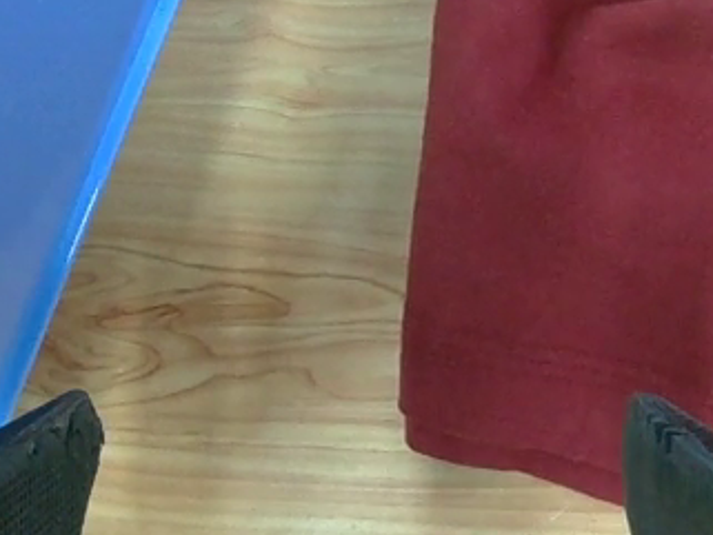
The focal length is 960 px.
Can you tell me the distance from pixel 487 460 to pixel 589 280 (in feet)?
0.165

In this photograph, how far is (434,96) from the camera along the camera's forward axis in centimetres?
22.5

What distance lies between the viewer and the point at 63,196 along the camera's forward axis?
0.159 m

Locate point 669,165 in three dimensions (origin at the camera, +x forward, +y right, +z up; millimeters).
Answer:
(206, 68, 22)

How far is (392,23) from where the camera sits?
24.8cm

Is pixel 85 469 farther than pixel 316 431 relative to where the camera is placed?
No

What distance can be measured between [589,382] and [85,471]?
0.121 m

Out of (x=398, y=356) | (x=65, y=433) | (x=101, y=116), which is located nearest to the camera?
(x=65, y=433)

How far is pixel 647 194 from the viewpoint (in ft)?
0.675

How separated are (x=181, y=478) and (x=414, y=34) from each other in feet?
0.426

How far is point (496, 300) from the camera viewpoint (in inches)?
8.53

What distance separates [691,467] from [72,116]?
0.106 meters

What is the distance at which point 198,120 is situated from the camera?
0.845 ft

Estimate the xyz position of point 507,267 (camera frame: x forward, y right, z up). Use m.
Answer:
(0.214, 0.034, 0.000)

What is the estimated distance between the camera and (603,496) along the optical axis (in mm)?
223

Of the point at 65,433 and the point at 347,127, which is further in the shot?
the point at 347,127

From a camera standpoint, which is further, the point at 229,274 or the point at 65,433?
the point at 229,274

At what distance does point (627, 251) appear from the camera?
0.209 metres

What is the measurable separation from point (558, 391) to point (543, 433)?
0.011m

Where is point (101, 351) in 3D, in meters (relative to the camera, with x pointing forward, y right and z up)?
(0.258, -0.068, -0.023)

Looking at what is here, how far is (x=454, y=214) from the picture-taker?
0.715 feet

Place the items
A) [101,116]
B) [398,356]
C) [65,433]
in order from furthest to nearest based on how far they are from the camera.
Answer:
1. [398,356]
2. [101,116]
3. [65,433]

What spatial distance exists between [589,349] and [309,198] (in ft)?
0.268
